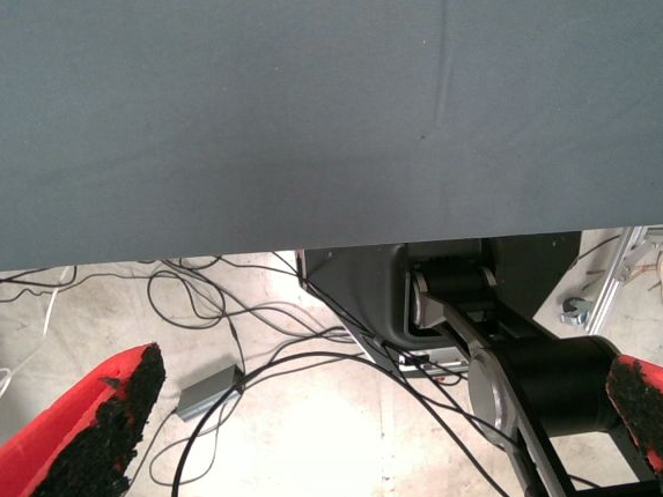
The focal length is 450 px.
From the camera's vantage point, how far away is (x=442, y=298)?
98.0 centimetres

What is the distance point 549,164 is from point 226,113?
199mm

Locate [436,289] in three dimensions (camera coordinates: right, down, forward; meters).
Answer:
(0.234, 0.092, 0.997)

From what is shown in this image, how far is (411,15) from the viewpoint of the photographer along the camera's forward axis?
23.6cm

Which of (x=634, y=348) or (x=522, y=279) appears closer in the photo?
(x=522, y=279)

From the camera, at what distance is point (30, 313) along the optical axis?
142.4cm

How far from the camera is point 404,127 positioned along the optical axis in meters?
0.263

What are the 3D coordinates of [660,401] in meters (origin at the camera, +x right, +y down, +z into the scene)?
(0.060, 0.028, 0.079)

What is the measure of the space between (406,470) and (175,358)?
3.758 ft

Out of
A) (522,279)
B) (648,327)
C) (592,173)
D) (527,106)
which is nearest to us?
(527,106)

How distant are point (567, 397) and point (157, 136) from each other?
1.816ft

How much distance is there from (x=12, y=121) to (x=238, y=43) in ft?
0.417

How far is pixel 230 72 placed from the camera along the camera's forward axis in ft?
0.791

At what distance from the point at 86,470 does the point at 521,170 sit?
277mm

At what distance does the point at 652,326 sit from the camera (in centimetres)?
165.2

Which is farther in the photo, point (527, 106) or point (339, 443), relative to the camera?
point (339, 443)

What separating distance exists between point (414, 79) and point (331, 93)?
4.7 centimetres

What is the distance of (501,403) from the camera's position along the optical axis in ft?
1.801

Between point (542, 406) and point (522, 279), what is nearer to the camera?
point (542, 406)

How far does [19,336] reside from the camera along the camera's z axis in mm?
1456

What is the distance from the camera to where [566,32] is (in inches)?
9.69

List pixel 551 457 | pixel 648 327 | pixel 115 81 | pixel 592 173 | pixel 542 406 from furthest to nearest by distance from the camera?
pixel 648 327, pixel 542 406, pixel 551 457, pixel 592 173, pixel 115 81

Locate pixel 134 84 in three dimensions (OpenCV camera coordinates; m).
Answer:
(-0.103, -0.086, 0.240)
